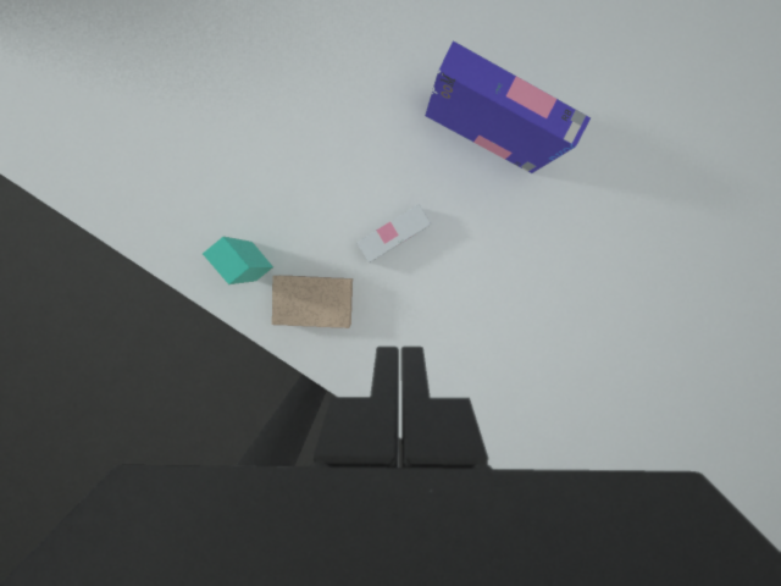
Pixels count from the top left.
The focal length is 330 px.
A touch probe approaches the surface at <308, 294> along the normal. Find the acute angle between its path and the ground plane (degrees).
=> Approx. 90°
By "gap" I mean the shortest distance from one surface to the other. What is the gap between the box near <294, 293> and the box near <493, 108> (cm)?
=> Approx. 23.9cm
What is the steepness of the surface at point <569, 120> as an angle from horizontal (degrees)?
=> Approx. 0°
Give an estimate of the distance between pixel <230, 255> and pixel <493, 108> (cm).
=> Approx. 33.1cm
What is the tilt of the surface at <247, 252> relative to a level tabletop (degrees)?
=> Approx. 90°
